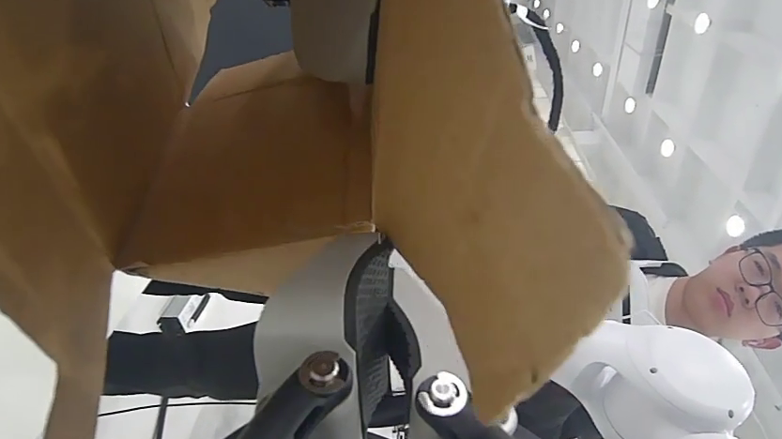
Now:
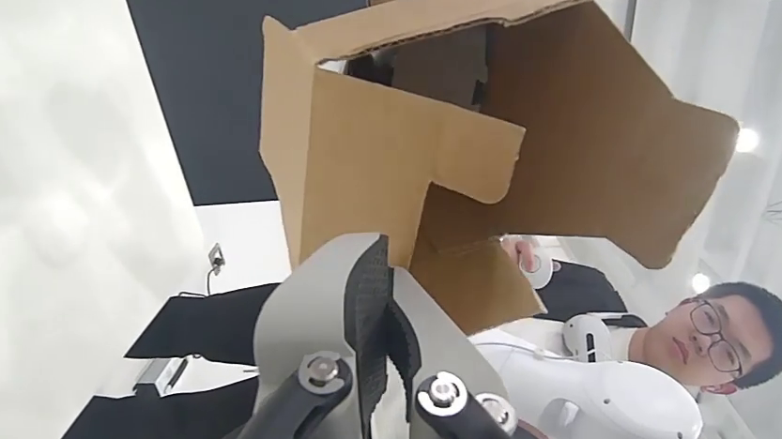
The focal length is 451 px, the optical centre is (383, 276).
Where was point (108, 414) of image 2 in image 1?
[132, 349]
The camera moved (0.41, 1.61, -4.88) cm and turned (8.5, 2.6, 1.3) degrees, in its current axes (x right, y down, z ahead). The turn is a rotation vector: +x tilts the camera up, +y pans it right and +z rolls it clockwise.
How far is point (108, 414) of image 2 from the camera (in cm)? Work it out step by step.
Match in image 1: (132, 349)
Lens distortion: too large to triangulate
Depth by eye ≈ 100.9 cm
